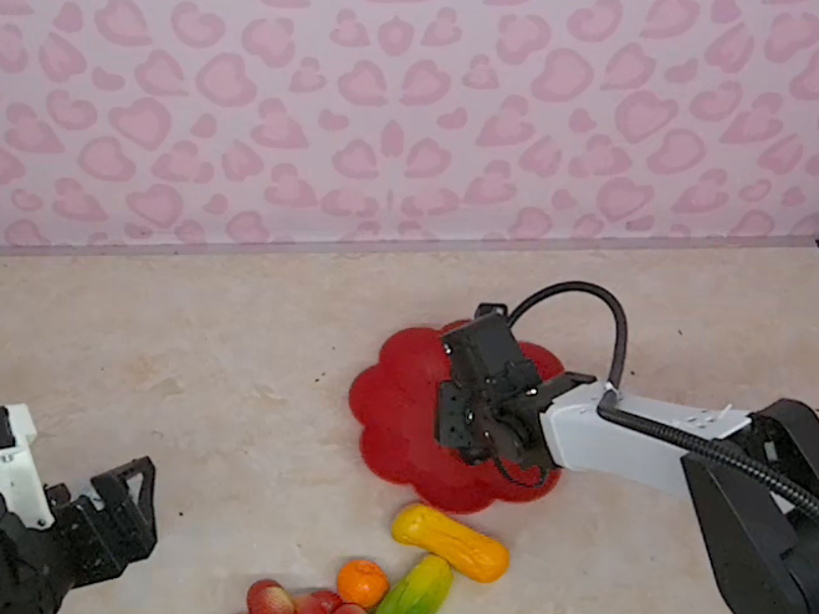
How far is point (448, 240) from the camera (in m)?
1.263
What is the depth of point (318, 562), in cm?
95.4
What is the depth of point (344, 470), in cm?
102.4
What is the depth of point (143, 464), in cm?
71.9
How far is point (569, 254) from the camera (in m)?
1.238
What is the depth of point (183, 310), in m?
1.177
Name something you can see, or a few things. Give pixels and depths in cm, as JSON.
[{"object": "small fake orange", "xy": [362, 582], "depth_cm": 89.1}]
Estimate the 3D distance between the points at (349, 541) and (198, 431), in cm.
22.2
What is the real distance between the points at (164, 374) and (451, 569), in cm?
41.8
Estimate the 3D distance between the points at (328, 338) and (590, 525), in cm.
37.8
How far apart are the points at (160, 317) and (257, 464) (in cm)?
25.7
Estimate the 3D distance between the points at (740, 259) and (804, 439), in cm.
70.6
